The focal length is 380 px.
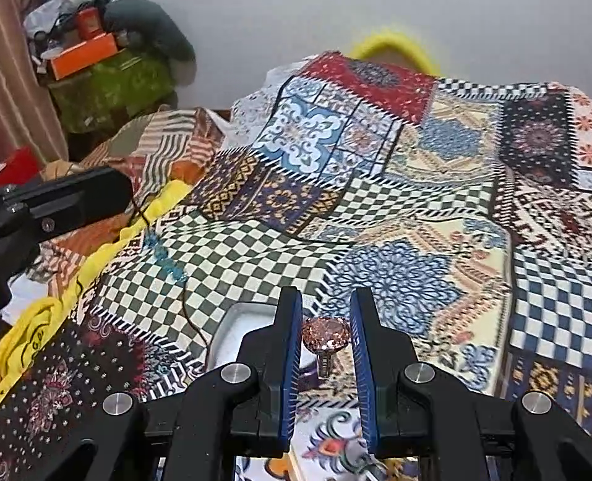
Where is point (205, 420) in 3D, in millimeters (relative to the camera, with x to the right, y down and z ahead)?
(-18, 36, 69)

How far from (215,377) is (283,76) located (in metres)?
0.678

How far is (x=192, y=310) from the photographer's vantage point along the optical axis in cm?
36.2

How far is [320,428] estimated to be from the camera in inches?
9.22

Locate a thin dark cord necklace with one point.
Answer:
[164,261]

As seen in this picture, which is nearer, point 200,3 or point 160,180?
point 160,180

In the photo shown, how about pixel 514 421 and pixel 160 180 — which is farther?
pixel 160 180

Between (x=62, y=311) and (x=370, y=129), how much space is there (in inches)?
24.07

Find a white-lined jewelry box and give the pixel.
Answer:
(242, 323)

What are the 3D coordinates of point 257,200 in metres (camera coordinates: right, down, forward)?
(-0.054, -0.056, 0.533)

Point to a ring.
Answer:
(325, 335)

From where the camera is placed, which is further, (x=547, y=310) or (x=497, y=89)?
(x=497, y=89)

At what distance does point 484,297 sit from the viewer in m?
0.284

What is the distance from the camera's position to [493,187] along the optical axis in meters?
0.424

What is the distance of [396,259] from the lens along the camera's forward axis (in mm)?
366

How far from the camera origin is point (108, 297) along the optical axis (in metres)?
0.409

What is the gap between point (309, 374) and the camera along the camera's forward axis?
11.03 inches

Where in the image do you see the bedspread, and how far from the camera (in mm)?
[455, 230], 377 mm

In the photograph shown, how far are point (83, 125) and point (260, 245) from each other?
4.959 feet

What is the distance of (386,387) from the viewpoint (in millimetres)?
78

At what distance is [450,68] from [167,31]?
1.159 meters
